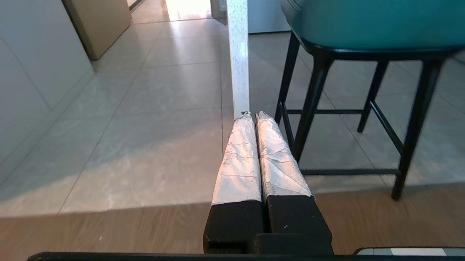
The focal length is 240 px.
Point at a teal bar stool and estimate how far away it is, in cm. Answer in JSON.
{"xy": [383, 31], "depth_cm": 44.9}
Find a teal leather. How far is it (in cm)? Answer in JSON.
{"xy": [362, 24], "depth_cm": 44.3}
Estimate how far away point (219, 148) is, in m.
1.066
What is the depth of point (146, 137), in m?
1.139
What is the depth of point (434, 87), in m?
0.589
